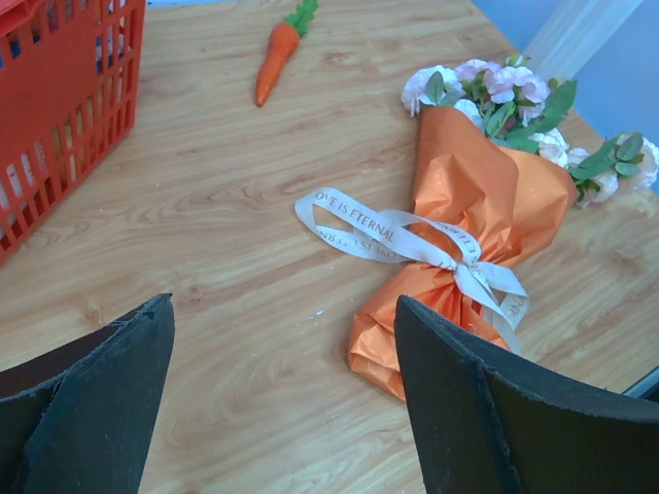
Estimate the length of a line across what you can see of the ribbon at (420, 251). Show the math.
Physical size ≈ 26.0 cm
Edge pixels: (316, 190), (525, 312)
Size in pixels = √((525 - 316)² + (312 - 190)²) = 242 px
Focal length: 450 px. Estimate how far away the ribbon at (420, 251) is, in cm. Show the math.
Depth = focal length · physical size / size in pixels = 450 · 26.0 / 242 = 48.3 cm
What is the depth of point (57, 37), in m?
0.297
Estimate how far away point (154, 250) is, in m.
0.438
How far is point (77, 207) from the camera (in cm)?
44.2
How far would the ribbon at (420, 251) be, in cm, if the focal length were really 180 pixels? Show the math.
Depth = focal length · physical size / size in pixels = 180 · 26.0 / 242 = 19.3 cm
